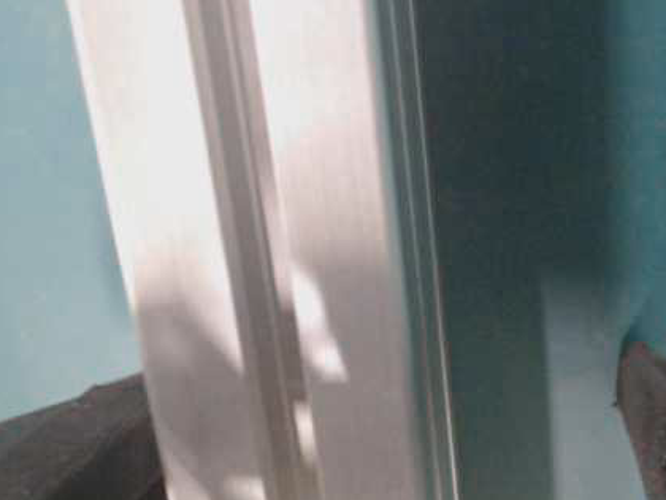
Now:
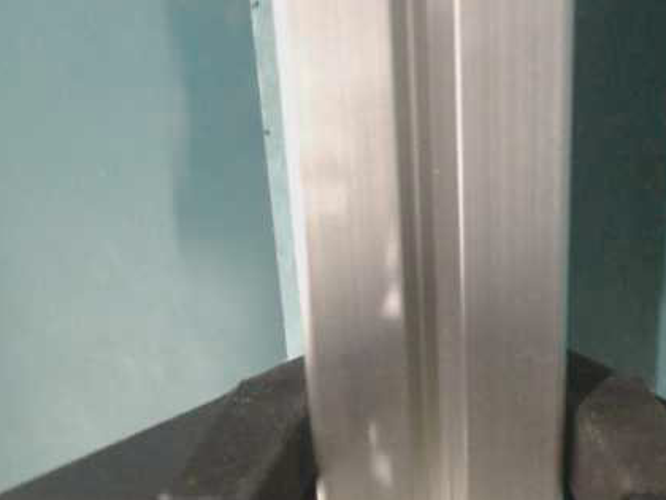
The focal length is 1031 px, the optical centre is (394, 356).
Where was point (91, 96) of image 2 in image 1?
[62, 166]
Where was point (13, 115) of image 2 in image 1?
out of view
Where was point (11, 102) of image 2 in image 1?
out of view
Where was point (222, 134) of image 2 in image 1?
hidden
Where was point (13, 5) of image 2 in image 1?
out of view
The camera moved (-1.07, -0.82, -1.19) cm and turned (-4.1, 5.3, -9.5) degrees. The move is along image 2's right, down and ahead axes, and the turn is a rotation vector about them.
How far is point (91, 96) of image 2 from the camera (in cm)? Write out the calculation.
Same point in image 1: (62, 166)
Lens distortion: small
Corrected for the turn = (62, 166) rotated by (4.1, -5.3, 9.5) degrees = (-9, 17)
Disparity in x = -9 - 91 = -100 px
Pixels from centre = -9 - 394 = -403 px
Depth = (focal length * move right - pixels from centre * move ahead) / disparity = (1031 * (-1.07) - (-403) * (-1.19)) / (-100) = (-1103.17 - 479.57) / (-100) = -1582.74 / (-100) = 15.8 cm
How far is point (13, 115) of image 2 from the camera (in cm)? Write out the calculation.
Same point in image 1: out of view, so can't triangulate
Estimated depth: about 16.3 cm
